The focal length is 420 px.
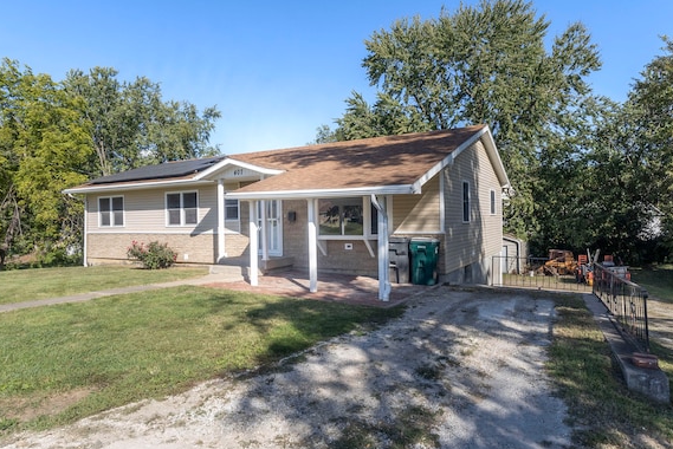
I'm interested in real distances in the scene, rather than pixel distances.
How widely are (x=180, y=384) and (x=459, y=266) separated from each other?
906 cm

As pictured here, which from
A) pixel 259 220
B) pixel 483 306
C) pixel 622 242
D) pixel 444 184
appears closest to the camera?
pixel 483 306

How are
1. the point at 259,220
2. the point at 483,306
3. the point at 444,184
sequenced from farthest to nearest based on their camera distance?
the point at 259,220 → the point at 444,184 → the point at 483,306

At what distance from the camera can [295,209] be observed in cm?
1285

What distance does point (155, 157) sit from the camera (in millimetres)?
33897

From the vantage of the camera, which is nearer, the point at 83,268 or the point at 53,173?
the point at 83,268

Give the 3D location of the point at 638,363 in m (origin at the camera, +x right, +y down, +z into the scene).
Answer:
(3.15, 1.45, 4.28)

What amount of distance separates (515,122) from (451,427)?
24.2 m

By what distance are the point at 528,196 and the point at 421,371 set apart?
66.8 feet

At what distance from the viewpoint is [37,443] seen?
313 centimetres

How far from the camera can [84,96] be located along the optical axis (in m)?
33.3

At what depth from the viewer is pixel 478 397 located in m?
4.00

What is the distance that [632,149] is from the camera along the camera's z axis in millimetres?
19924

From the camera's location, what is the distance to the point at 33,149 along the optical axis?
2292 centimetres

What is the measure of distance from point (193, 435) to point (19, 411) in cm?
168

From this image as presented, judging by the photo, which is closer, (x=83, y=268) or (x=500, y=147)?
(x=83, y=268)

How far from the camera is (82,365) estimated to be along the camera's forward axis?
470 cm

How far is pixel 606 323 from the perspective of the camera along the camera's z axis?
6614 millimetres

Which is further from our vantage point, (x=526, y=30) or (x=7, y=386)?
(x=526, y=30)

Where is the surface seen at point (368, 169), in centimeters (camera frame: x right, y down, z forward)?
(78, -133, 1004)

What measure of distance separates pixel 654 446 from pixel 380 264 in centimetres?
544

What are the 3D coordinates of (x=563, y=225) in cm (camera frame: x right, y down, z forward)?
(1176, 3, 2126)

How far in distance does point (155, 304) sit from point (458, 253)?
7.75 meters
